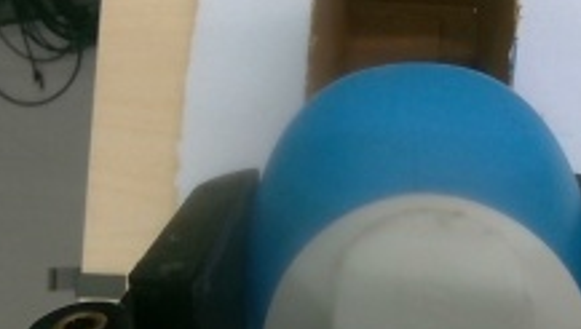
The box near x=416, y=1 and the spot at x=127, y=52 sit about 241 millimetres from each other.
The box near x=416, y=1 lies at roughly 420 millimetres from the camera.
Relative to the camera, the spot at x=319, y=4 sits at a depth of 289 millimetres.
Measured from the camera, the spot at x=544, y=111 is 405 millimetres away.
